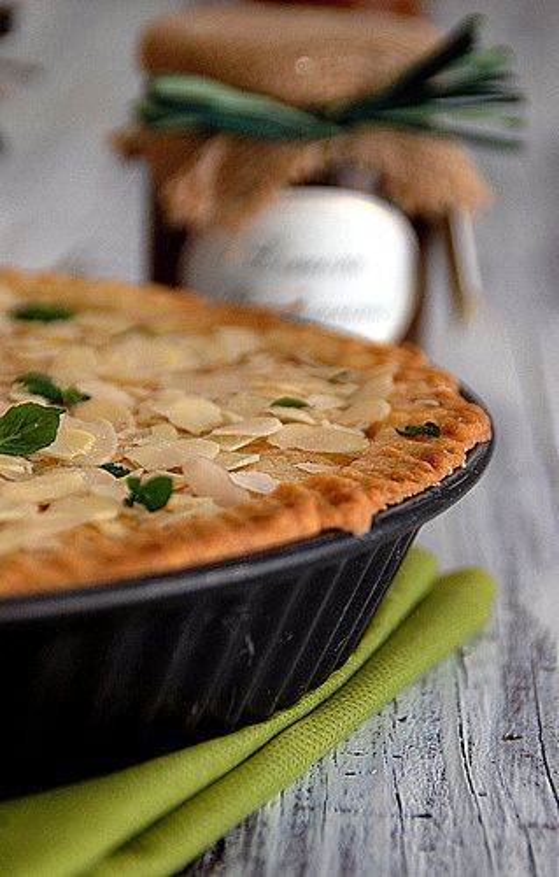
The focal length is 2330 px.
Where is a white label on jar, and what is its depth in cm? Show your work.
Position in the image: (316, 262)
Edges: (184, 251), (416, 269)
Apparent size = sqrt((416 - 184)^2 + (269 - 251)^2) = 233 px
Actual size: about 6.1 cm
Distance = focal length * actual size / apparent size = 2330 * 6.1 / 233 = 61.0 cm
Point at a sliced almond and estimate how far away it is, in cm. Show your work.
Position in the image: (319, 439)
Edges: (272, 435), (368, 442)
Apparent size = sqrt((368 - 272)^2 + (442 - 435)^2) = 96 px
Actual size: about 1.9 cm
Distance = focal length * actual size / apparent size = 2330 * 1.9 / 96 = 46.1 cm
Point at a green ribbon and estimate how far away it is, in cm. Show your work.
Position in the image: (400, 104)
Edges: (141, 114), (519, 93)
Apparent size = sqrt((519 - 141)^2 + (114 - 93)^2) = 379 px
Actual size: about 9.7 cm
Distance = focal length * actual size / apparent size = 2330 * 9.7 / 379 = 59.6 cm
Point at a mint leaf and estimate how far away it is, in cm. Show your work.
Position in the image: (51, 390)
Edges: (16, 377), (86, 400)
Apparent size = sqrt((86 - 16)^2 + (400 - 377)^2) = 74 px
Actual size: about 1.5 cm
Distance = focal length * actual size / apparent size = 2330 * 1.5 / 74 = 47.2 cm
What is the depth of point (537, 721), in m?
0.464
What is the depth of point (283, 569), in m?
0.402
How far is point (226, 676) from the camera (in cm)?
42.2
